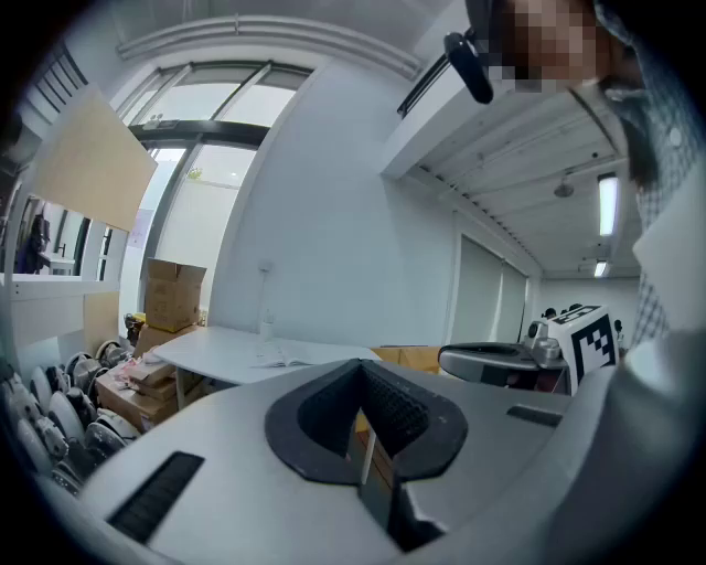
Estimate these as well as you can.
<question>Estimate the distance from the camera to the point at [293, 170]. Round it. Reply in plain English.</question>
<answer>Looks like 122 centimeters.</answer>
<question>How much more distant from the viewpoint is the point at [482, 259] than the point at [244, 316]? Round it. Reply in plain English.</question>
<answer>The point at [482, 259] is 134 centimeters farther back.</answer>
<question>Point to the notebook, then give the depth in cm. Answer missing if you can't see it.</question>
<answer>[289, 356], 78 centimeters</answer>
